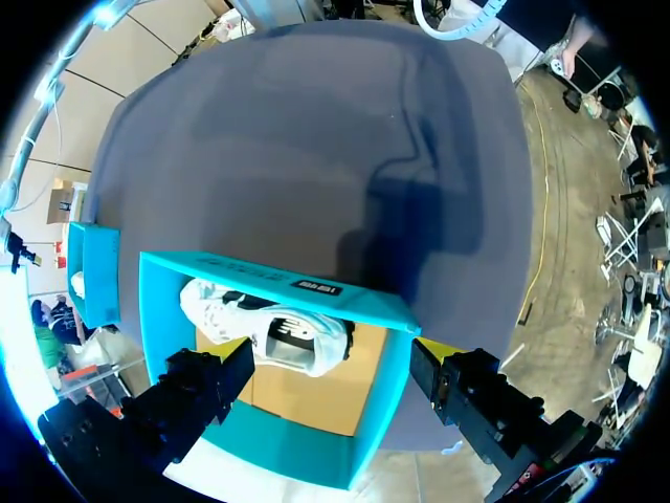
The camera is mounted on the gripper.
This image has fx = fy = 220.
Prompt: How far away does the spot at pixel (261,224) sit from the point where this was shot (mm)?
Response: 347

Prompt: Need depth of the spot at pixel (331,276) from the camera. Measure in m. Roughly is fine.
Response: 0.33

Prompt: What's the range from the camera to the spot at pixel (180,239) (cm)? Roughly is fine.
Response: 38

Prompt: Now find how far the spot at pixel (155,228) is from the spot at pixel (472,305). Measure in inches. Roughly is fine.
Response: 26

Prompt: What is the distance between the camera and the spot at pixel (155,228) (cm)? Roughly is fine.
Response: 40

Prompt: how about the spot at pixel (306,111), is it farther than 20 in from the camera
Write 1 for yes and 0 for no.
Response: 0

